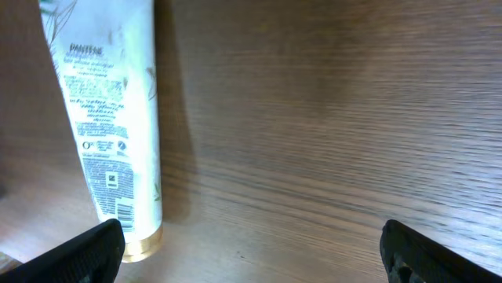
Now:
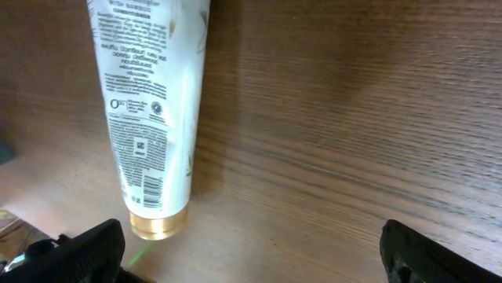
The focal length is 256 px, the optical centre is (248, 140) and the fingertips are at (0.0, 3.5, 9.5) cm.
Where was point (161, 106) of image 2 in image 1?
[125, 144]
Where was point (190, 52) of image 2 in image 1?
[142, 99]
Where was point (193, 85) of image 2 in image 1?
[150, 125]
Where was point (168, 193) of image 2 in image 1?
[139, 218]
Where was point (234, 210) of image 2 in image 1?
[204, 229]
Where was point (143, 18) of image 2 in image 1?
[101, 77]
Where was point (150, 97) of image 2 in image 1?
[116, 137]
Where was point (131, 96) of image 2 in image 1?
[99, 138]
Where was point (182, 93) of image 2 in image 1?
[141, 132]
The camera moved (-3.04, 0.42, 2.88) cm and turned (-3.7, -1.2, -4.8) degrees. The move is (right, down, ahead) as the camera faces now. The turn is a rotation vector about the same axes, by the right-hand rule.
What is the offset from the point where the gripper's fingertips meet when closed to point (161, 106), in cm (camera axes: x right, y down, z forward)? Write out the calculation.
Same point in image 1: (125, 144)
Lens distortion: small
Corrected for the turn = (125, 144) rotated by (3.7, 1.2, 4.8) degrees = (132, 118)
Disparity in x = 132 − 161 = -29 px
Pixels from centre = 132 − 248 = -116 px
Depth = (focal length × move right − pixels from centre × move ahead) / disparity = (256 × (-3.04) − (-116) × 2.88) / (-29) = (-778.24 − (-334.08)) / (-29) = -444.16 / (-29) = 15.3 cm
Right of the camera = (x − centre x) × depth / focal length = (161 − 248) × 15.3 / 256 = -5.2 cm
Down from the camera = (y − centre y) × depth / focal length = (106 − 140) × 15.3 / 256 = -2.0 cm
From the fingertips = (right, down, depth) − fingertips = (-5.2, -2.0, 15.3) − (0.0, 3.5, 9.5) = (-5.2, -5.5, 5.8) cm
Would closing now pinch that exact spot? no
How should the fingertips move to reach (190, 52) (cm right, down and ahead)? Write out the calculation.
Same point in image 1: (142, 99)
Lens distortion: small
Corrected for the turn = (142, 99) rotated by (3.7, 1.2, 4.8) degrees = (151, 74)
Disparity in x = 151 − 190 = -39 px
Pixels from centre = 151 − 248 = -97 px
Depth = (focal length × move right − pixels from centre × move ahead) / disparity = (256 × (-3.04) − (-97) × 2.88) / (-39) = (-778.24 − (-279.36)) / (-39) = -498.88 / (-39) = 12.8 cm
Right of the camera = (x − centre x) × depth / focal length = (190 − 248) × 12.8 / 256 = -2.9 cm
Down from the camera = (y − centre y) × depth / focal length = (52 − 140) × 12.8 / 256 = -4.4 cm
From the fingertips = (right, down, depth) − fingertips = (-2.9, -4.4, 12.8) − (0.0, 3.5, 9.5) = (-2.9, -7.9, 3.3) cm
Would closing now pinch that exact spot? no
